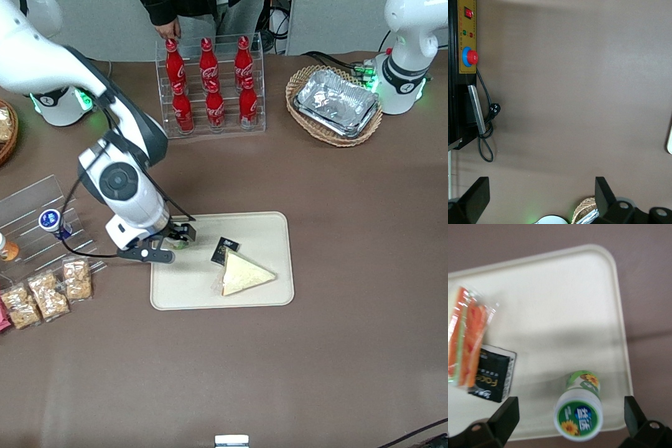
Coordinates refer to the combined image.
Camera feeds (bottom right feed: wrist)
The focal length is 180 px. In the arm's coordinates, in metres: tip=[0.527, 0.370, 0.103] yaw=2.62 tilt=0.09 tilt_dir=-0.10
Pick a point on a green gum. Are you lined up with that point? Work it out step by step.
Green gum: at (579, 412)
Spot straight below the gripper: (584, 358)
Offset right in the picture ≈ 0.001 m
Offset up in the picture ≈ -0.032 m
Picture right, in the arm's axes = (cos(yaw), sin(yaw)) = (cos(2.62), sin(2.62)) = (-0.867, 0.498)
Picture up, in the arm's axes = (-sin(yaw), cos(yaw)) = (-0.498, -0.867)
Move = offset right × picture right + offset up × picture up = 0.001 × (-0.867, 0.498) + (-0.032) × (-0.498, -0.867) = (0.015, 0.028) m
Target = tip + move = (0.527, 0.370) + (0.015, 0.028) = (0.542, 0.398) m
Distance to move = √(0.015² + 0.028²) = 0.032 m
Lined up (within 0.02 m)? 0.032 ≥ 0.02, so no
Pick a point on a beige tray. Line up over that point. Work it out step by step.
Beige tray: at (554, 307)
Spot straight below the gripper: (584, 358)
Offset right in the picture ≈ -0.042 m
Offset up in the picture ≈ 0.076 m
Picture right, in the arm's axes = (cos(yaw), sin(yaw)) = (cos(2.62), sin(2.62)) = (-0.867, 0.498)
Picture up, in the arm's axes = (-sin(yaw), cos(yaw)) = (-0.498, -0.867)
Move = offset right × picture right + offset up × picture up = -0.042 × (-0.867, 0.498) + 0.076 × (-0.498, -0.867) = (-0.001, -0.087) m
Target = tip + move = (0.527, 0.370) + (-0.001, -0.087) = (0.526, 0.283) m
Distance to move = √((-0.001)² + (-0.087)²) = 0.087 m
Already lined up (within 0.02 m)? 0.087 ≥ 0.02, so no
